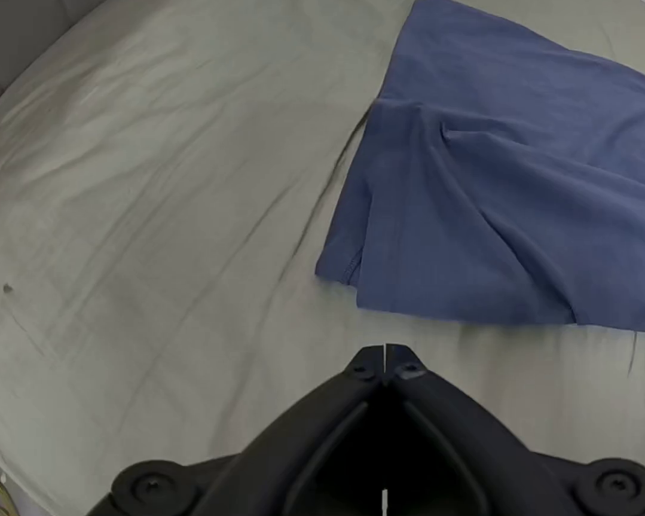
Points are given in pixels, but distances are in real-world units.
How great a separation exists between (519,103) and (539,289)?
18.1cm

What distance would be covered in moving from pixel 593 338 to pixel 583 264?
0.051 m

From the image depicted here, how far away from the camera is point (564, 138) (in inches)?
9.00

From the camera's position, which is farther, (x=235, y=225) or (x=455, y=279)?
(x=235, y=225)

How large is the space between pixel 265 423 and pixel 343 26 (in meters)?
0.359

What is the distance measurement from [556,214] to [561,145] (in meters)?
0.080

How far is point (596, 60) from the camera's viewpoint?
278mm

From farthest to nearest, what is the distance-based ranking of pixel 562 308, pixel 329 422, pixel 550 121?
1. pixel 550 121
2. pixel 562 308
3. pixel 329 422

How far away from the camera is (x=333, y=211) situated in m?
0.209

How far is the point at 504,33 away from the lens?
11.83 inches

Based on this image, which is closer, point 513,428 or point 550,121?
point 513,428

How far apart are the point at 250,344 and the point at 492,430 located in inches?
5.41

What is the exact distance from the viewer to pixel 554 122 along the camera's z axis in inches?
9.33

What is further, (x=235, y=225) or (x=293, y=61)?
(x=293, y=61)

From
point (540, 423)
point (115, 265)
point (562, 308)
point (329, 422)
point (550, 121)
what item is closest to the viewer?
point (329, 422)

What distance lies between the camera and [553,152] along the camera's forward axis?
221mm

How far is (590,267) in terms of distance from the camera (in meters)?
0.178

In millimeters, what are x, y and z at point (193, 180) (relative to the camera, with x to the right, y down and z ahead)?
(-91, -51, 226)

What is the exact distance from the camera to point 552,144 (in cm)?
22.5

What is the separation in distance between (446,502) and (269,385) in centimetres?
11.9

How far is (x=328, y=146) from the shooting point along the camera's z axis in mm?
231

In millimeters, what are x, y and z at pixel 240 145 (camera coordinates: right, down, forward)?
(-62, -80, 236)

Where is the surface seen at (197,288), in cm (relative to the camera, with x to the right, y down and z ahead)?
(-7.3, 1.9, 19.3)
